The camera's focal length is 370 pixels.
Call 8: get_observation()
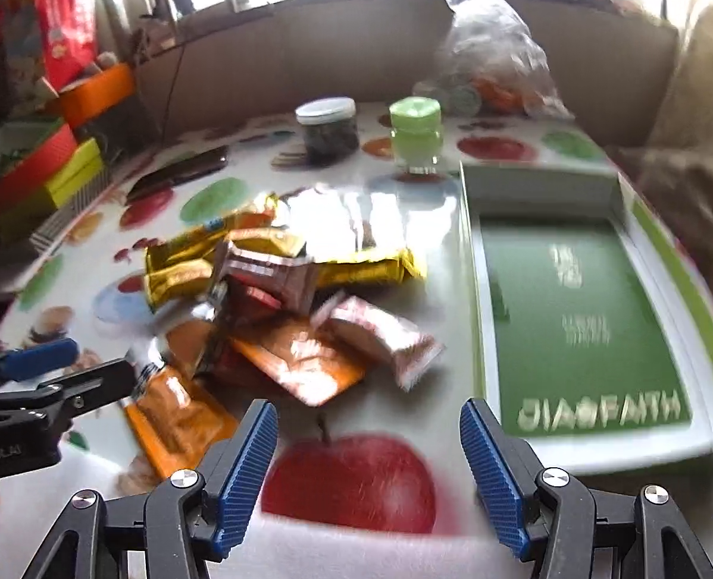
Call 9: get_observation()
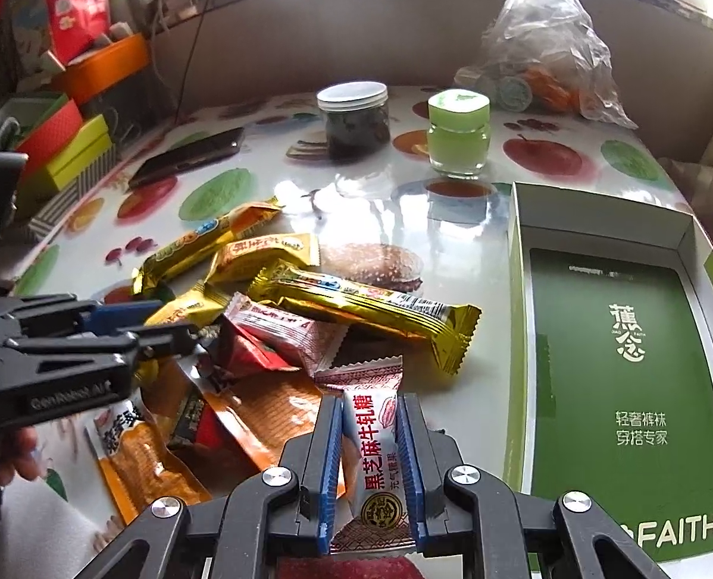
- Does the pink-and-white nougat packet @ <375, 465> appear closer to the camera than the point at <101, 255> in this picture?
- Yes
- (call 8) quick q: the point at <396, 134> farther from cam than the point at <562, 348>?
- Yes
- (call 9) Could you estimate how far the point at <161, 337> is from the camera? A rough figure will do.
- Looks like 6 in.
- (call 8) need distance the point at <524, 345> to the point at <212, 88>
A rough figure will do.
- It's about 28 in.
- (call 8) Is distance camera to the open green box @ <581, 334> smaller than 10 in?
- Yes
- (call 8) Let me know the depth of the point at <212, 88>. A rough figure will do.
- About 24 in from the camera.
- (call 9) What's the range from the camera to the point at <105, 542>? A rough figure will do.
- Looks like 5 in.
